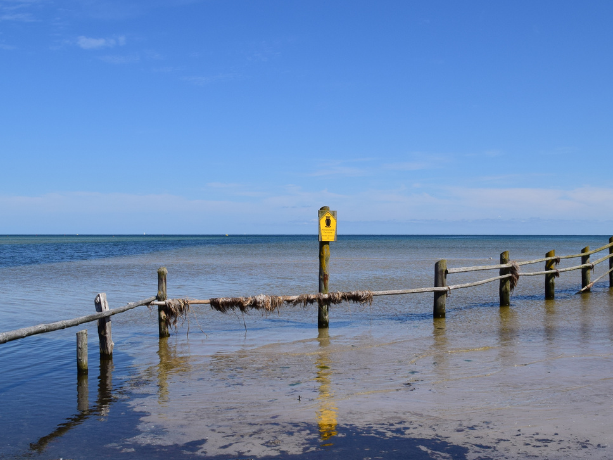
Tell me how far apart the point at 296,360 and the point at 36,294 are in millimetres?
12314

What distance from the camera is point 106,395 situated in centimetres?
692

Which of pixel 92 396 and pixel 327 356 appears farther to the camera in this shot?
pixel 327 356

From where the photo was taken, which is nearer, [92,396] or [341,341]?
[92,396]

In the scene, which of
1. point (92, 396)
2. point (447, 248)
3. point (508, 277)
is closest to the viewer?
point (92, 396)

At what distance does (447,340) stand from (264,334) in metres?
3.10

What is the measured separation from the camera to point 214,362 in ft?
28.2

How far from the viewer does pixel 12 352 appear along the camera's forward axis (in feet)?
31.3

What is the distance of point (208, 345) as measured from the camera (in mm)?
10018

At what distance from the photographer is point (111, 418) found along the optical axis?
6.00 metres

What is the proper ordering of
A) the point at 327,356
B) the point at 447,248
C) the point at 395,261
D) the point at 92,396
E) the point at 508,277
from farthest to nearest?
the point at 447,248 → the point at 395,261 → the point at 508,277 → the point at 327,356 → the point at 92,396

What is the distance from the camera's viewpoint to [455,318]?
12.4 metres

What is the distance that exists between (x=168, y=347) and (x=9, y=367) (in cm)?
223

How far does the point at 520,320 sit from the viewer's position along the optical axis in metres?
11.9

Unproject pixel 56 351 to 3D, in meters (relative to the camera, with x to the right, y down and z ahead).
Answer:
(-3.73, 1.83, 9.54)

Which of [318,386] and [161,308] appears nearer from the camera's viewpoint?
[318,386]

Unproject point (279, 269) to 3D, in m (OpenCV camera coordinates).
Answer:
(-1.25, 1.88, 29.80)

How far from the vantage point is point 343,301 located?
10750 millimetres

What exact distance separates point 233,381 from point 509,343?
4.45 metres

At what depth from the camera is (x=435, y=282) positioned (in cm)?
1213

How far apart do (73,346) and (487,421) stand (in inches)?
275

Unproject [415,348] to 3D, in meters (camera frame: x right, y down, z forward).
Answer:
(1.60, 1.75, 9.27)

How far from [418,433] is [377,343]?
4583 millimetres
